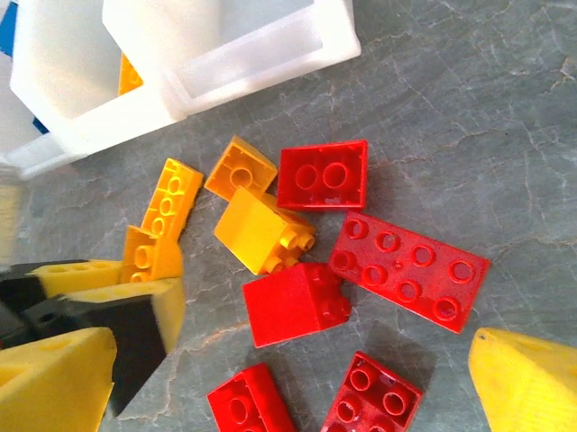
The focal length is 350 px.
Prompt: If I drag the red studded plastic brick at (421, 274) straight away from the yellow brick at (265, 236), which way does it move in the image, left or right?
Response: right

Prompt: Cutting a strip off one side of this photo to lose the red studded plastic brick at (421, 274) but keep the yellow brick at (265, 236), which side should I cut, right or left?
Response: right

